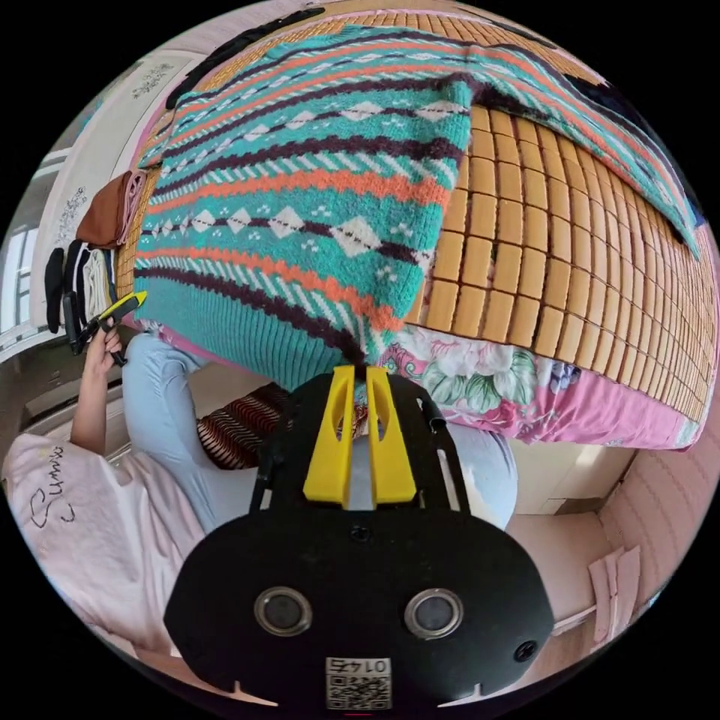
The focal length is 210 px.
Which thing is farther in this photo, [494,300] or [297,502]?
[494,300]

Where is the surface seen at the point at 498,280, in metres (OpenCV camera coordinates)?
(0.105, -0.065, 0.131)

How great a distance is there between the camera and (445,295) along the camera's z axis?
147 millimetres

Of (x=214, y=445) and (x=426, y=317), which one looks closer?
(x=426, y=317)

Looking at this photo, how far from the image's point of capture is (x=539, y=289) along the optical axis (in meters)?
0.12

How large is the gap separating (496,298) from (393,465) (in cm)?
14.3

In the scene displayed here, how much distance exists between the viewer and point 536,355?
0.14 metres

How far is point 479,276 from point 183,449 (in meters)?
0.51

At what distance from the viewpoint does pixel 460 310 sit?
0.484ft

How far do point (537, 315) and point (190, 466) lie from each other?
0.52m

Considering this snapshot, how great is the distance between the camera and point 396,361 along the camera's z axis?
0.18 metres

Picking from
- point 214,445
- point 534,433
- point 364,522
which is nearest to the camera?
point 364,522

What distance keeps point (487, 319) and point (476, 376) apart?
4.9 cm

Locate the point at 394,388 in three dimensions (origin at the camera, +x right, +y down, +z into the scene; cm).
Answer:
(1.7, 1.0, 9.9)

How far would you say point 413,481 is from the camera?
0.06m

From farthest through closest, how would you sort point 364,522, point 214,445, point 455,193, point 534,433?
1. point 214,445
2. point 534,433
3. point 455,193
4. point 364,522

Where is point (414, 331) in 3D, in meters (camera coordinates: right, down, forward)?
(0.045, -0.029, 0.166)

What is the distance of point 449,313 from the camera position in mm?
150

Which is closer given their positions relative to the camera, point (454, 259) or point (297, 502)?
point (297, 502)

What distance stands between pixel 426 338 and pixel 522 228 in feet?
0.40

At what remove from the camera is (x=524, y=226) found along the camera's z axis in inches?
4.35

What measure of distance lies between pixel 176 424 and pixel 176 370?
0.480 feet

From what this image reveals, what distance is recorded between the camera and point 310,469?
65mm
